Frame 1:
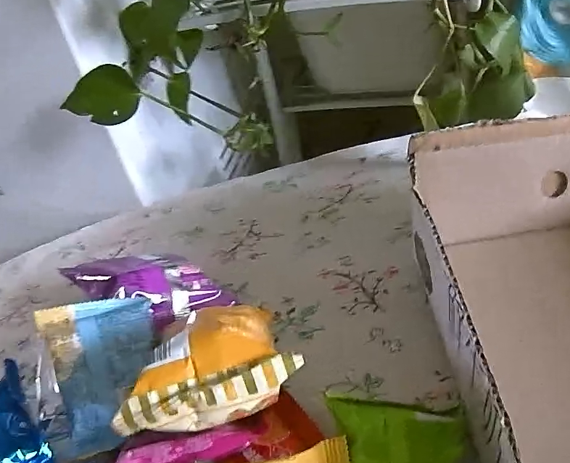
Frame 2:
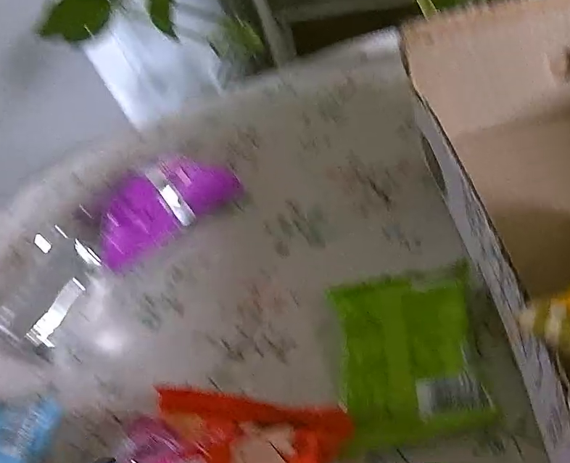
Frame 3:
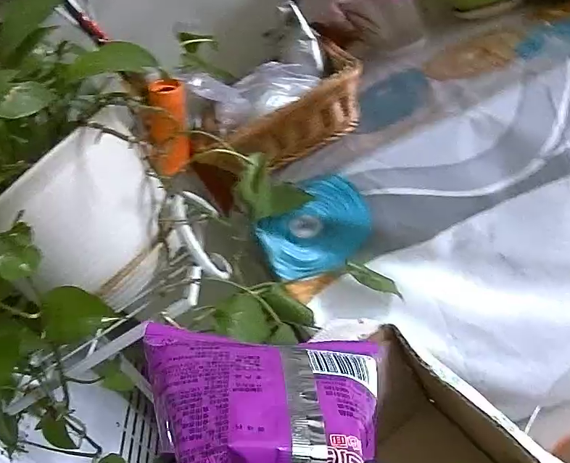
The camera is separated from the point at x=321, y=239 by 49.8 centimetres.
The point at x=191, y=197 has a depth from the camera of 50.4 centimetres.
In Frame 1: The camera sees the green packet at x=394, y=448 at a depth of 21.5 centimetres.
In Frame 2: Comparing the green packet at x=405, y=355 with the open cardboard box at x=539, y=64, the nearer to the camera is the green packet.
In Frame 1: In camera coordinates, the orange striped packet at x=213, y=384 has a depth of 20.9 centimetres.
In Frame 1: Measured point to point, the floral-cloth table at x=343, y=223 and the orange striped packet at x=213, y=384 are 21.8 centimetres apart.
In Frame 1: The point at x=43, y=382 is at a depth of 29.7 centimetres.
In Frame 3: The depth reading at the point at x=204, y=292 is 45.0 centimetres.
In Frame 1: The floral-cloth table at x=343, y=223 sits 40.3 centimetres from the camera.
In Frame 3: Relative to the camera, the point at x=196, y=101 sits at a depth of 53.6 centimetres.
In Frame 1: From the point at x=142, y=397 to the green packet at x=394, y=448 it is 11.0 centimetres.
